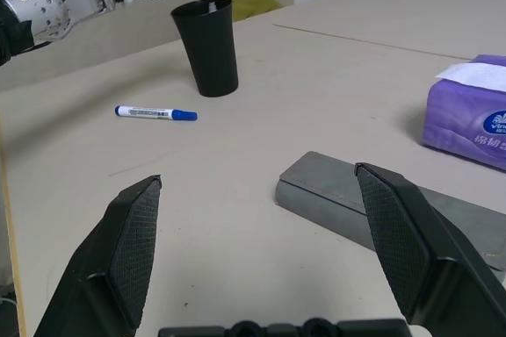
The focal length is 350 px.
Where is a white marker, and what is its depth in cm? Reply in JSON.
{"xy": [123, 111], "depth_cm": 50.2}
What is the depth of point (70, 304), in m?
0.078
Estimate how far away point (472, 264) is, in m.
0.076
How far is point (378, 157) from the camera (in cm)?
34.8
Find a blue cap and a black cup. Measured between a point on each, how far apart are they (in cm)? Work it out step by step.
Blue cap: at (179, 116), depth ≈ 46.8 cm
Black cup: at (203, 20), depth ≈ 45.2 cm
Difference in the image plane ≈ 12.8 cm
Depth difference = 46.8 − 45.2 = 1.6 cm
Straight-line distance = √(difference in the image plane² + depth difference²) = √(12.8² + 1.6²) = 12.9 cm
